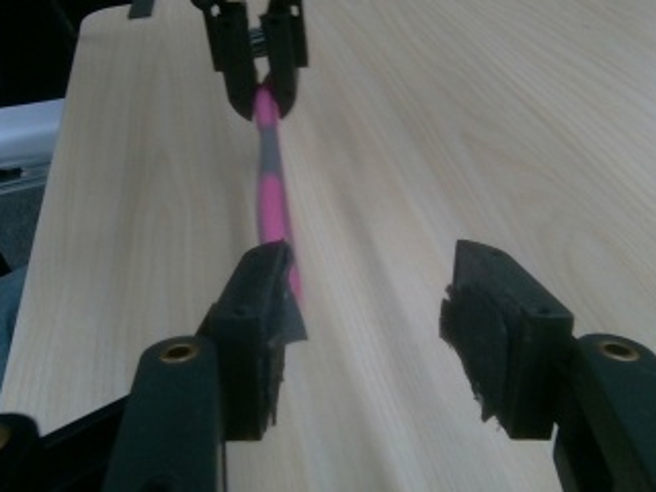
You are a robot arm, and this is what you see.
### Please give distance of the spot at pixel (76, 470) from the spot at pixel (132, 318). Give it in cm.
About 14 centimeters, straight-line.

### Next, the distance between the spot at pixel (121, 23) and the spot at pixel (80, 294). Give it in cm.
Best guess: 29 centimeters.

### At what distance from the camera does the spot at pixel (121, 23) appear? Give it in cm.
That's 38 centimeters.

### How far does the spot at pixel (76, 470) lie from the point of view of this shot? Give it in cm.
I'd estimate 6 centimeters.

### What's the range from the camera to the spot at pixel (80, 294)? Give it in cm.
The depth is 20 centimeters.

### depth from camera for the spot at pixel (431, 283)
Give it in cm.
Close to 20 centimeters.

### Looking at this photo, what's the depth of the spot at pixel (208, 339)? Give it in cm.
It's about 7 centimeters away.

